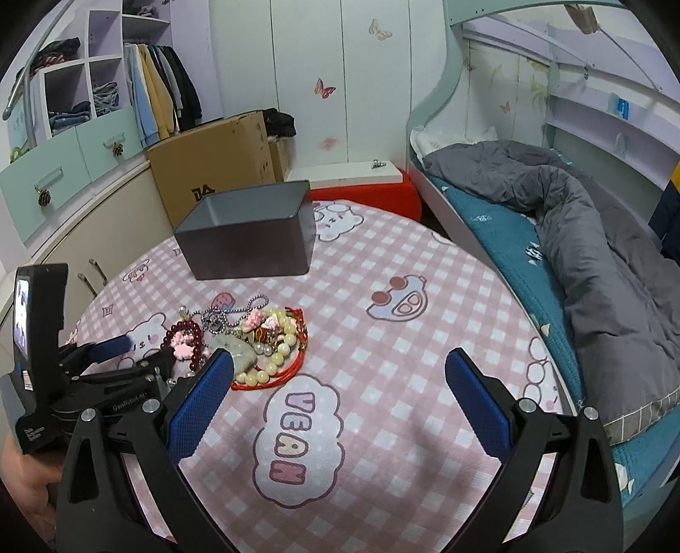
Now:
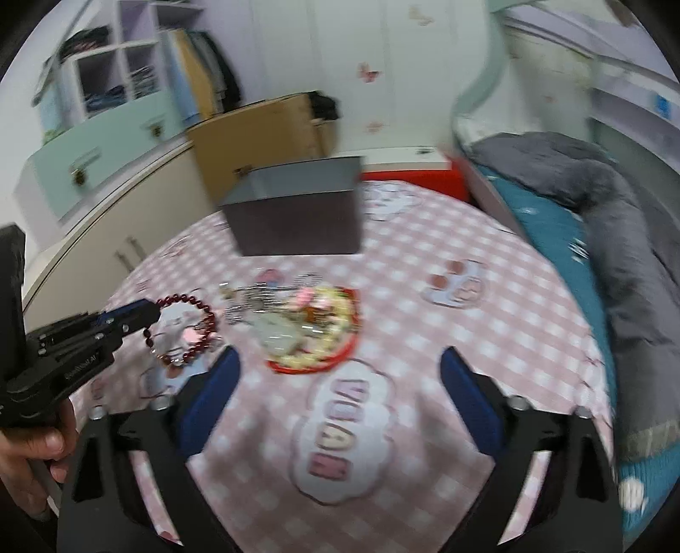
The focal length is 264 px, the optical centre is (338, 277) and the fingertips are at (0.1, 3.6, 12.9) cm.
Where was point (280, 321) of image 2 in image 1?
[233, 341]
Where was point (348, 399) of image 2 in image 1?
[299, 411]
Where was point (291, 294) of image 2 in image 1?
[243, 316]
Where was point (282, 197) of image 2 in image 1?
[234, 224]
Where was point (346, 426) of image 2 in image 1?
[299, 434]
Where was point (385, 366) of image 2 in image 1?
[331, 379]
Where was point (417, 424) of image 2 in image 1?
[363, 430]
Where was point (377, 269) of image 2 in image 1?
[322, 288]
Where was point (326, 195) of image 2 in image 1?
[273, 222]
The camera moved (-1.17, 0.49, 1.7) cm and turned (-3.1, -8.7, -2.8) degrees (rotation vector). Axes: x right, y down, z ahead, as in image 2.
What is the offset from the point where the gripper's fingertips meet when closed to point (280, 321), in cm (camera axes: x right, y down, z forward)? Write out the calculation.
Same point in image 1: (233, 341)
Lens distortion: small
With the camera's turn undone = (233, 341) rotated by (3.1, 8.7, 2.8) degrees = (276, 319)
Parallax in x = 276 - 280 = -4 px, too small to triangulate
Estimated depth ≈ 20.0 cm
Right of the camera ≈ -4.6 cm
Down from the camera ≈ 3.4 cm
Offset = (right, down, depth) - fingertips = (-4.6, 3.4, 20.0) - (0.1, 3.6, 12.9) = (-4.7, -0.2, 7.1) cm
Between the fingers? no
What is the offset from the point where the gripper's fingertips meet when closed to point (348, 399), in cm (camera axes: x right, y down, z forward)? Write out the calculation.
Same point in image 1: (299, 411)
Lens distortion: too large to triangulate
Estimated depth ≈ 15.5 cm
Right of the camera ≈ 0.6 cm
Down from the camera ≈ 7.8 cm
Offset = (right, down, depth) - fingertips = (0.6, 7.8, 15.5) - (0.1, 3.6, 12.9) = (0.5, 4.2, 2.6) cm
Between the fingers? no
